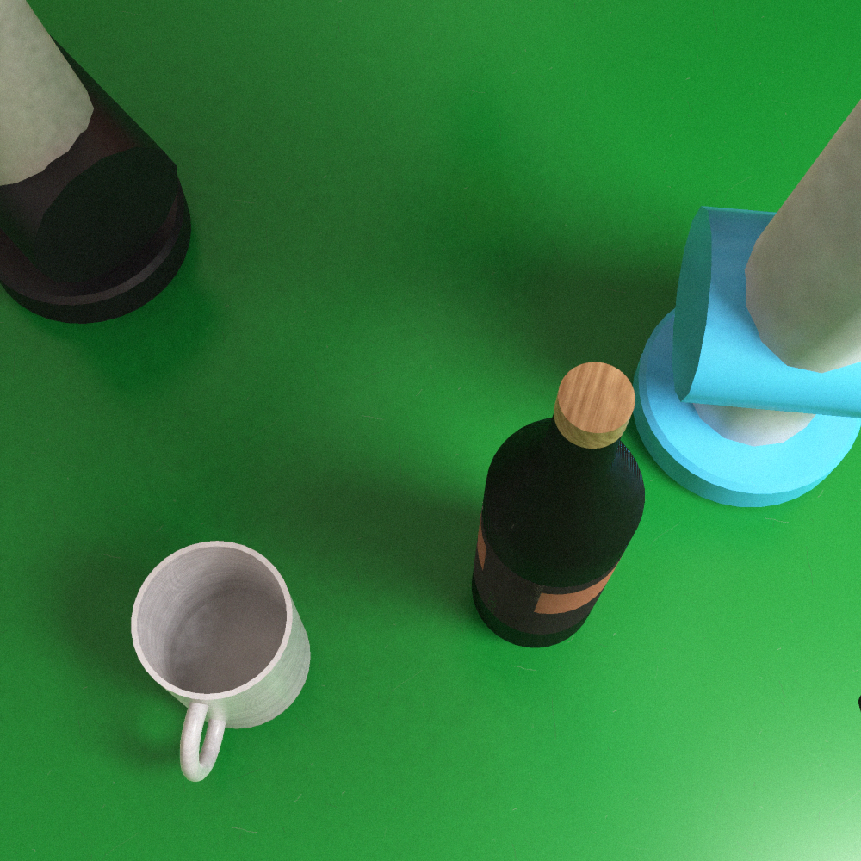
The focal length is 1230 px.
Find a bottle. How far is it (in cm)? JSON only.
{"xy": [558, 511], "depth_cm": 54.4}
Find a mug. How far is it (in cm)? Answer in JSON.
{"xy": [219, 642], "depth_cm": 74.0}
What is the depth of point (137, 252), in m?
0.802
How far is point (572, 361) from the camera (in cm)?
81.3
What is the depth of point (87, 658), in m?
0.740
